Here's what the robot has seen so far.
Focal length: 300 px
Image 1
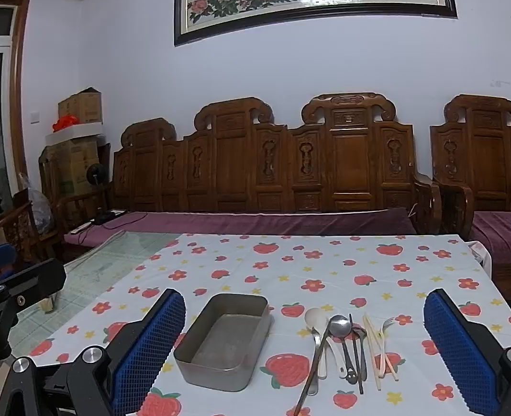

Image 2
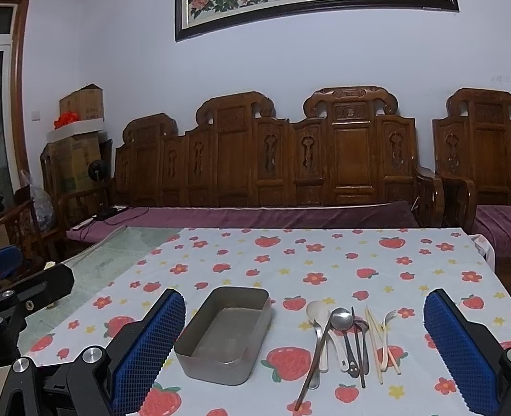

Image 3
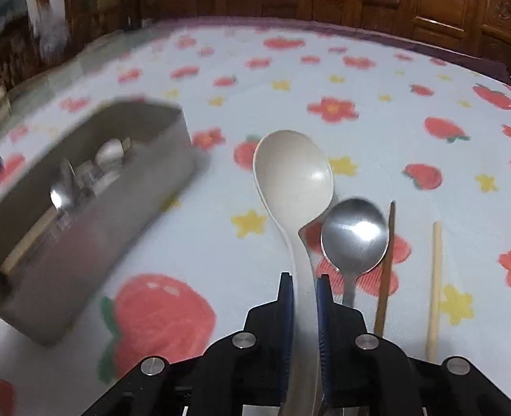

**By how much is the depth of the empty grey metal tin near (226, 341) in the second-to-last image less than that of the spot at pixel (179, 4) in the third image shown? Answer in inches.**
35.5 in

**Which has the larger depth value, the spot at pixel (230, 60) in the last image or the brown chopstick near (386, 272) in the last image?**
the spot at pixel (230, 60) in the last image

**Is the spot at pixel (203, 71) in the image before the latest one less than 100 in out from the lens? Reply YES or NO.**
YES

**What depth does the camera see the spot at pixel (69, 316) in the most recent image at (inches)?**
6.3 in

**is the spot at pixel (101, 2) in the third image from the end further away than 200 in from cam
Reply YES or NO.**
NO

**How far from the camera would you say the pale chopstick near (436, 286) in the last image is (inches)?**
6.0 in

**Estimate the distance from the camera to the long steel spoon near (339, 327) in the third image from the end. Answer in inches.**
19.6 in

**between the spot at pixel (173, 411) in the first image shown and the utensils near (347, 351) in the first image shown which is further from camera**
the utensils near (347, 351) in the first image shown

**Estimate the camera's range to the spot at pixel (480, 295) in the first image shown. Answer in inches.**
19.4 in

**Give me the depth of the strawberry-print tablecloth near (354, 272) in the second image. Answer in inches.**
26.6 in

